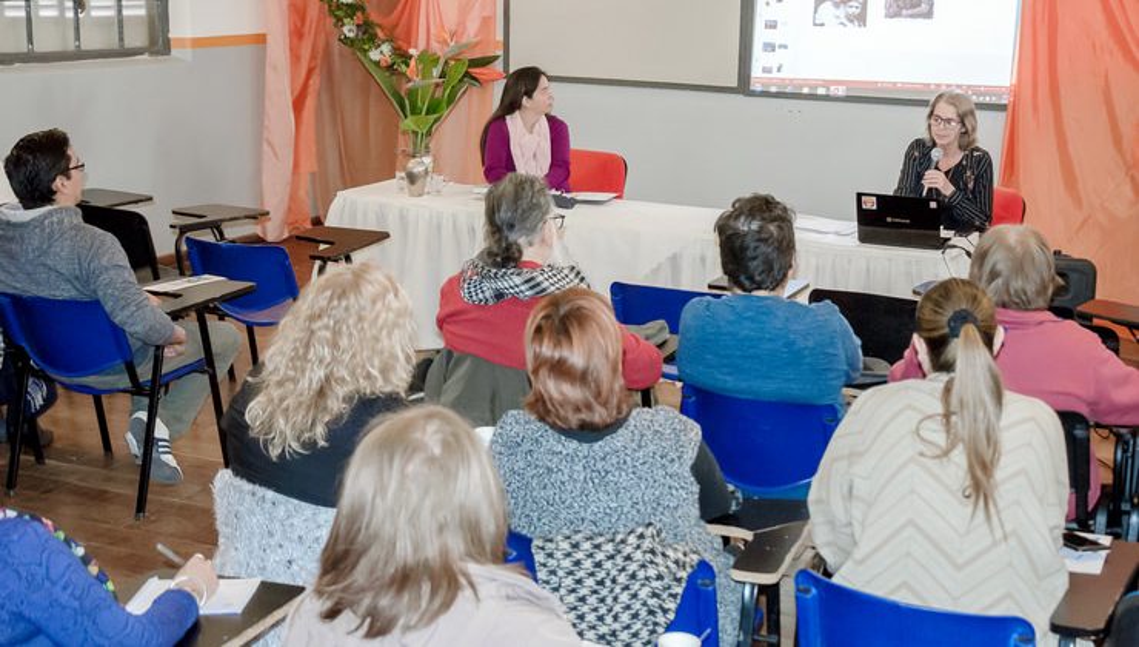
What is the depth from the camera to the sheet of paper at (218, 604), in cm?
214.0
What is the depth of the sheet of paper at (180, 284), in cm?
447.3
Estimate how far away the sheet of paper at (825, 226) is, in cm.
519.5
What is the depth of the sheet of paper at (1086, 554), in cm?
234.8
